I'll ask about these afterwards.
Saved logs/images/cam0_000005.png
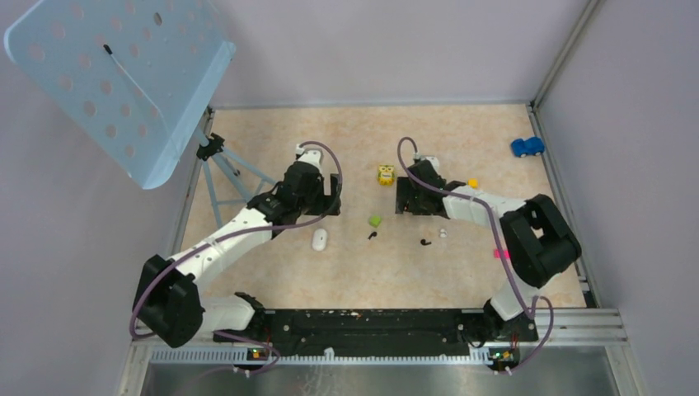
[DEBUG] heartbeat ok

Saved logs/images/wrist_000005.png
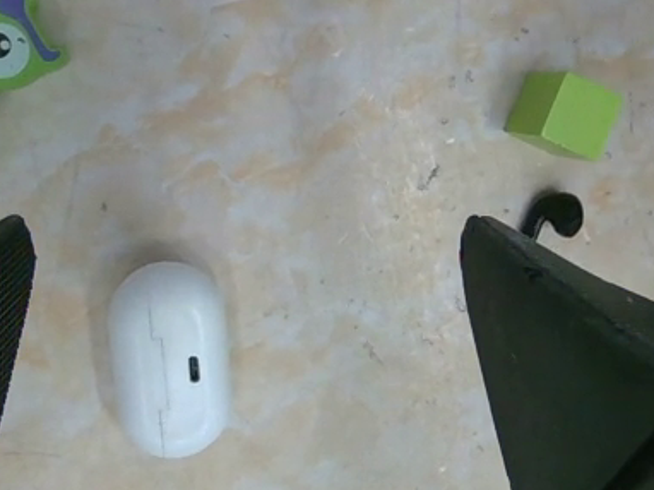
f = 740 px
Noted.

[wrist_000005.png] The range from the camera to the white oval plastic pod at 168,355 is 9.6 in.
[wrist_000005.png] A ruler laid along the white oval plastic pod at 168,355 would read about 2.6 in.
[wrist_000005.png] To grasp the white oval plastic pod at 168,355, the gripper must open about 1.5 in.
